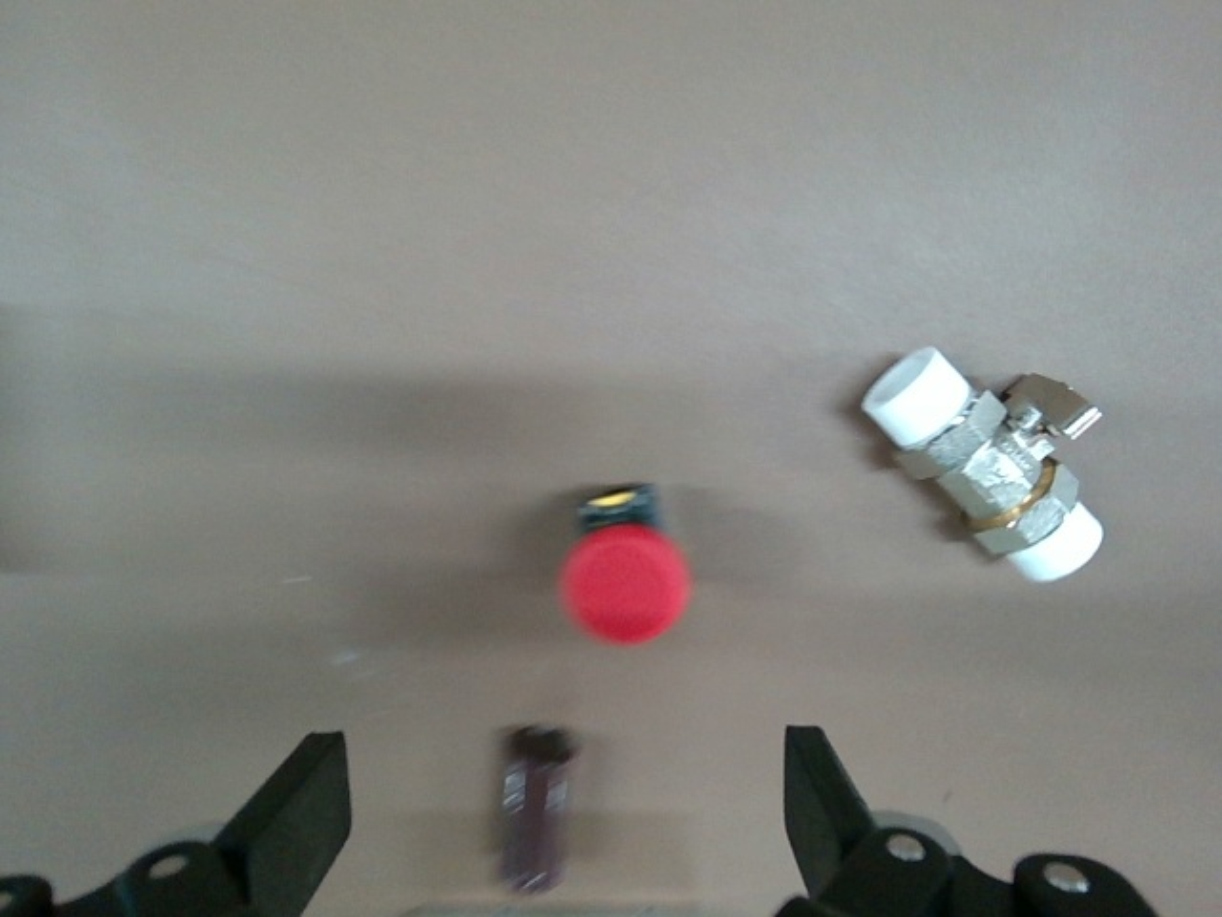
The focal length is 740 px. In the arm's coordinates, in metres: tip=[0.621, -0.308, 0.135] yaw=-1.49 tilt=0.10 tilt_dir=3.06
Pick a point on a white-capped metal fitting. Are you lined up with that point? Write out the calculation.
White-capped metal fitting: pixel (982, 469)
Where the gripper would land: (587, 626)
Error right in the image ≈ 0.138 m
Error up in the image ≈ 0.039 m
Image right, in the arm's axes = (cos(yaw), sin(yaw)) = (cos(-1.49), sin(-1.49)) = (0.081, -0.997)
Image up, in the arm's axes = (-sin(yaw), cos(yaw)) = (0.997, 0.081)
Move = error right × image right + error up × image up = 0.138 × (0.081, -0.997) + 0.039 × (0.997, 0.081) = (0.050, -0.134) m
Goal = tip + move = (0.621, -0.308) + (0.050, -0.134) = (0.671, -0.442) m
Length of the move = √(0.050² + (-0.134)²) = 0.143 m
Lined up (within 0.02 m)? 0.143 ≥ 0.02, so no
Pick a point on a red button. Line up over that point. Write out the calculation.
Red button: pixel (625, 579)
Where the gripper would land: (587, 626)
Error right in the image ≈ 0.011 m
Error up in the image ≈ 0.015 m
Image right, in the arm's axes = (cos(yaw), sin(yaw)) = (cos(-1.49), sin(-1.49)) = (0.081, -0.997)
Image up, in the arm's axes = (-sin(yaw), cos(yaw)) = (0.997, 0.081)
Move = error right × image right + error up × image up = 0.011 × (0.081, -0.997) + 0.015 × (0.997, 0.081) = (0.016, -0.010) m
Goal = tip + move = (0.621, -0.308) + (0.016, -0.010) = (0.637, -0.318) m
Length of the move = √(0.016² + (-0.010)²) = 0.019 m
Lined up already (within 0.02 m)? 0.019 < 0.02, so yes
